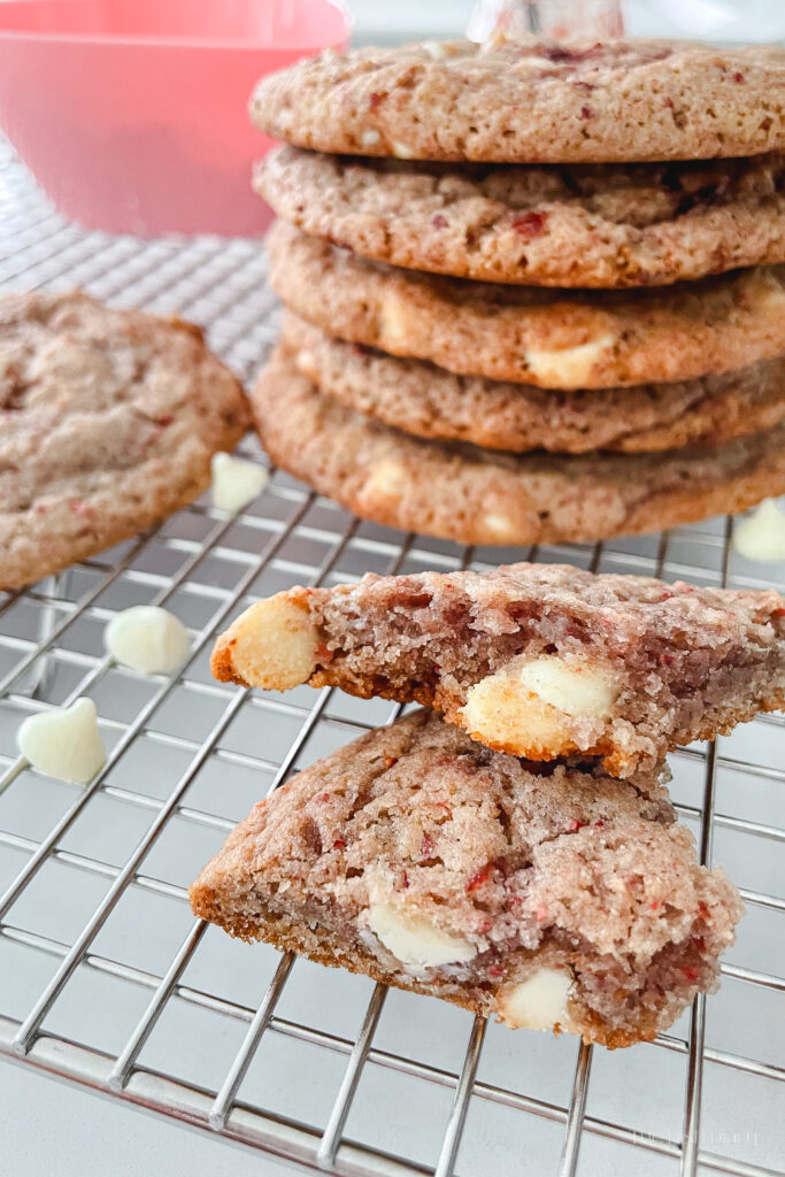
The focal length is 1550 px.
(1) how far between the surface at [383, 236] and the broken cookie half at [483, 881]
Round it.
Solution: ~11 cm.
(2) which is deeper the surface at [624, 841] or the surface at [383, 236]
Solution: The surface at [383, 236].
(3) Tell me how far into the scene the broken cookie half at [483, 881] sits, measured from the camera. Round it.
Solution: ~19 cm.
(4) what is distance of the surface at [689, 925] to the camera
Round it.
Solution: ~18 cm.
(5) The surface at [538, 352] — depth? Round it.
Solution: ~24 cm.
(6) How far is the surface at [538, 352] to the surface at [624, 841]? Round it.
Solution: ~9 cm.
